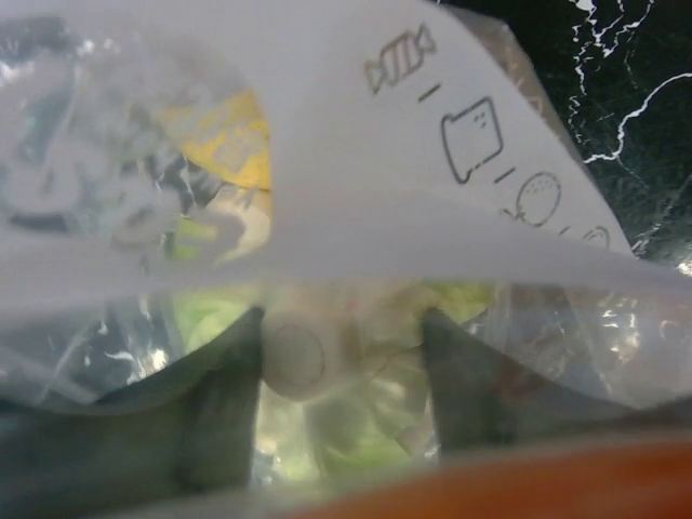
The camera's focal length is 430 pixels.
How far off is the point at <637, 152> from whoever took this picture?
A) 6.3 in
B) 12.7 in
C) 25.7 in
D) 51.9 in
A) 6.3 in
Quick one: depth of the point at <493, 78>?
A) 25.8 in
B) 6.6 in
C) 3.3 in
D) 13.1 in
B) 6.6 in
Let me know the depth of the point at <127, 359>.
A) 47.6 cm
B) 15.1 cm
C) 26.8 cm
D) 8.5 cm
C) 26.8 cm
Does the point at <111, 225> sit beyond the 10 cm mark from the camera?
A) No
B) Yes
B) Yes
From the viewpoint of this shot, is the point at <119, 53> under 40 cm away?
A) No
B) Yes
B) Yes
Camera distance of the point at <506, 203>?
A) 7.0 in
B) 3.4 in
A) 7.0 in
